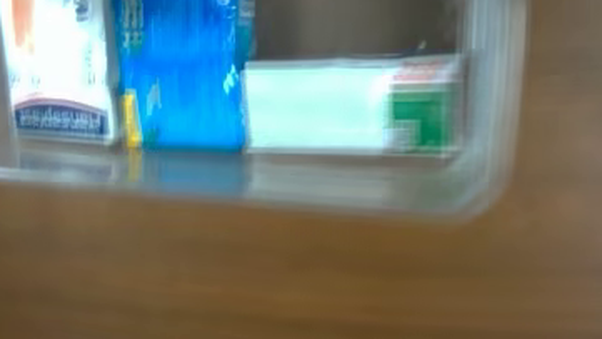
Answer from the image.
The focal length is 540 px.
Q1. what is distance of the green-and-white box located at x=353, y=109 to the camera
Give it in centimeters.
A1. 29.3

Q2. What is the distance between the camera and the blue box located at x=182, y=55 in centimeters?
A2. 30.9

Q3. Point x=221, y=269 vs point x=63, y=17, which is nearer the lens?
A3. point x=63, y=17

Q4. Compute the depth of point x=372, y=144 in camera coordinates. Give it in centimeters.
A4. 29.6

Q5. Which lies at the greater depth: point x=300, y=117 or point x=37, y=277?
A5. point x=37, y=277

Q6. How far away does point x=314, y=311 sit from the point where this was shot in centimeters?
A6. 37.3

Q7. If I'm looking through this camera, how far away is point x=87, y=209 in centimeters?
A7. 39.8

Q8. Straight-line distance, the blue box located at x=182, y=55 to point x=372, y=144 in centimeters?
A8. 12.0

